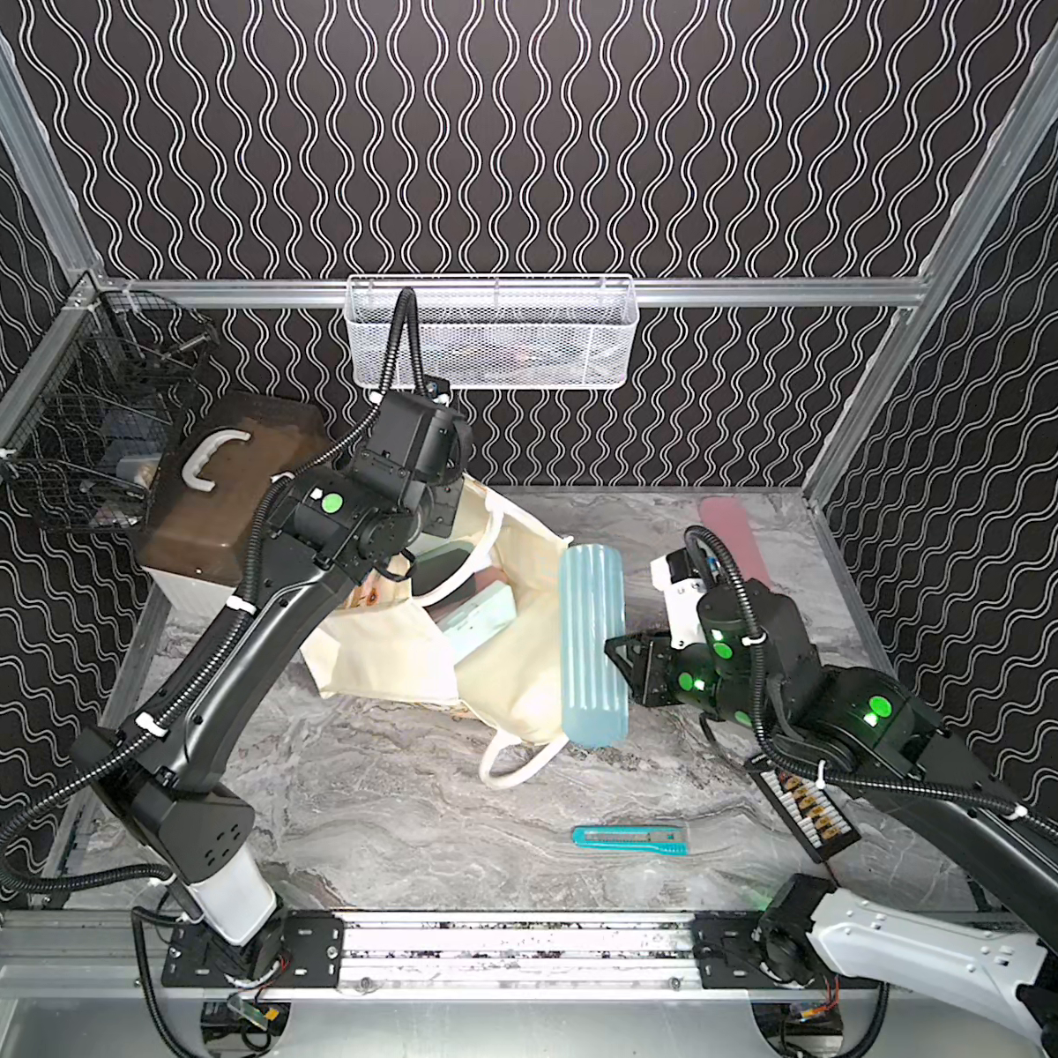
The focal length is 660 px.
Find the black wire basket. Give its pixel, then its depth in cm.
(129, 361), 100.4 cm
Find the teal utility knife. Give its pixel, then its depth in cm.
(659, 838), 83.4 cm
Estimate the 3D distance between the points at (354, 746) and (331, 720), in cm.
5.3
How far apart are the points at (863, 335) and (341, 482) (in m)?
0.934
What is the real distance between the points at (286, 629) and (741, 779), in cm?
70.4
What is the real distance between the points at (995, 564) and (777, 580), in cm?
31.2
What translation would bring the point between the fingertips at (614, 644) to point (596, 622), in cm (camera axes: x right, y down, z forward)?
-1.8, -2.2, 1.1
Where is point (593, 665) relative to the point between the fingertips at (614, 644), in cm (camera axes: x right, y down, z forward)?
-2.1, 2.4, 0.8
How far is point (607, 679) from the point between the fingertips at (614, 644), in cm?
3.8
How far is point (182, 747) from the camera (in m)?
0.424
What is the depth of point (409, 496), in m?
0.533
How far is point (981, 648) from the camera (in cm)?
85.1
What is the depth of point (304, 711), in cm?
95.5
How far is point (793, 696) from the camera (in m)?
0.492
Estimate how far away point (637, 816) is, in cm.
86.0
